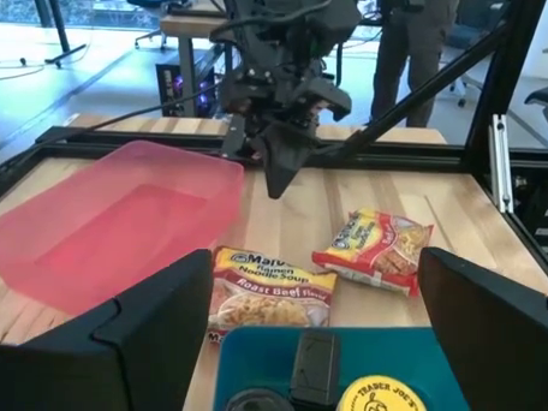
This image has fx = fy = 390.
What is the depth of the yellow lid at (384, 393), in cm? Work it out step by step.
Real size ≈ 4.0 cm
Edges: (344, 393), (415, 393)
Size in the image = 415 − 344 = 71 px
Depth = focal length × real size ÷ size in the image = 390 × 4.0 ÷ 71 = 22.0 cm
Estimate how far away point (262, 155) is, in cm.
44.2
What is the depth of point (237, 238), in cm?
49.7
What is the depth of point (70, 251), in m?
0.46
